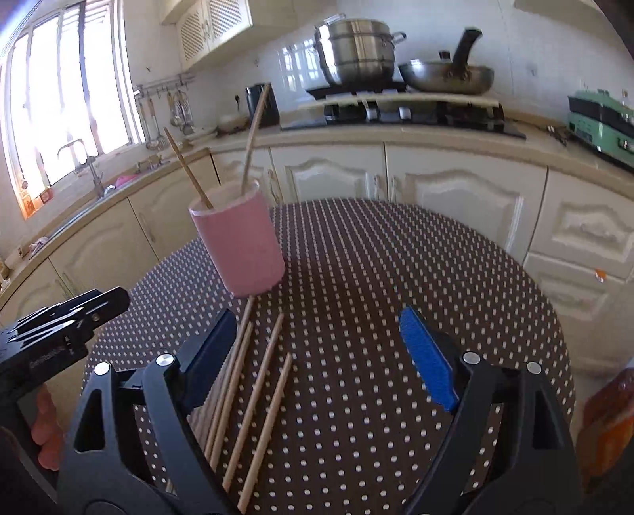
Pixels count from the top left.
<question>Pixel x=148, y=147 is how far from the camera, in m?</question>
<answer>1.123</answer>
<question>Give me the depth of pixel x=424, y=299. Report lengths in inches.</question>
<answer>8.6</answer>
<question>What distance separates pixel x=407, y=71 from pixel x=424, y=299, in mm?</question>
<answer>666</answer>
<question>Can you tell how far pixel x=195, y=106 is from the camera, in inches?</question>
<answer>50.4</answer>
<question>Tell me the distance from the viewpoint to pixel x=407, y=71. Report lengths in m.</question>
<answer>0.549</answer>
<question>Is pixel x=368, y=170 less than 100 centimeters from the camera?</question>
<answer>Yes.</answer>
